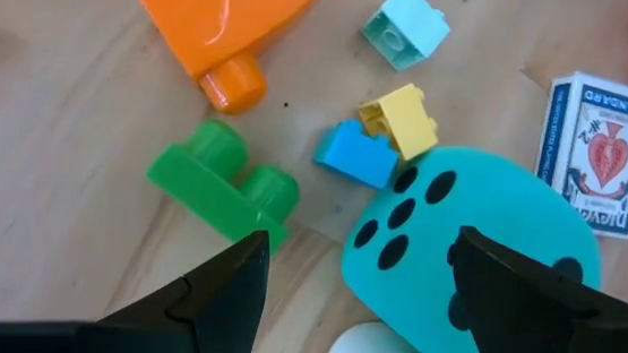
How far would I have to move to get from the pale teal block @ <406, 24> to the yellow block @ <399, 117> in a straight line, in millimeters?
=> Straight line: 43 millimeters.
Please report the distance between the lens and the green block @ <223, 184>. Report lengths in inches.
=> Approximately 6.1 inches.
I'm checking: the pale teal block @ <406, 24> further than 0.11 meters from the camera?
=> Yes
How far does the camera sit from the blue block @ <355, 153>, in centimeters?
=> 16.6 centimeters, roughly.
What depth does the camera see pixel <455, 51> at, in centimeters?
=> 20.7 centimeters, roughly.
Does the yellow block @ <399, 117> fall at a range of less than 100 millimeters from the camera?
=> No
